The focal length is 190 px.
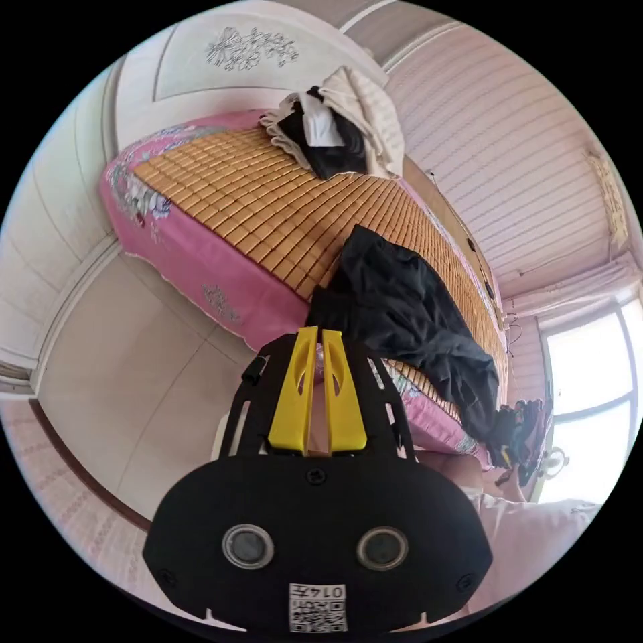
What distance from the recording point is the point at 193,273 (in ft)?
0.98

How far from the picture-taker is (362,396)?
0.08 metres

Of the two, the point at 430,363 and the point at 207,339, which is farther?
the point at 207,339

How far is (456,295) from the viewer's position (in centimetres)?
63.8

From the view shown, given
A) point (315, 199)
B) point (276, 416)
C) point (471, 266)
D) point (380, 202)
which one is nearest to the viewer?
point (276, 416)

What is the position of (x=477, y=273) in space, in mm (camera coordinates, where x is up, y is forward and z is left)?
(377, 1009, -1063)

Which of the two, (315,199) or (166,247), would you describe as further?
(315,199)

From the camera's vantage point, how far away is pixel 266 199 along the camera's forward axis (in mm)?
291

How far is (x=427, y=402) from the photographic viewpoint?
382 mm

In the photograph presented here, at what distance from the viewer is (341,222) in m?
0.37

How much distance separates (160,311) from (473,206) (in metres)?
2.38

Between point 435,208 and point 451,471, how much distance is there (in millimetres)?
1325

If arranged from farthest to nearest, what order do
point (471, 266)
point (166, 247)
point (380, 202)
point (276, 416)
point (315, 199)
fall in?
point (471, 266)
point (380, 202)
point (315, 199)
point (166, 247)
point (276, 416)

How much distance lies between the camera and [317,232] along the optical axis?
0.33 metres

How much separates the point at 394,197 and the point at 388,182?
0.339 feet

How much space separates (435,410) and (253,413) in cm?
47.6

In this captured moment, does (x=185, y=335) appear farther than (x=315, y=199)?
Yes

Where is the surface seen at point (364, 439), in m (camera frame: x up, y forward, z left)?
(-0.040, 0.061, -0.015)

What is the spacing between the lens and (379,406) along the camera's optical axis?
73 millimetres

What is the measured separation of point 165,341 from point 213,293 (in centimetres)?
43.0

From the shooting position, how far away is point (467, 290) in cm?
75.3

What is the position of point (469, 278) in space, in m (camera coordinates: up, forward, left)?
(0.271, 0.831, -0.802)

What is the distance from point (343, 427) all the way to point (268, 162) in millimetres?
509
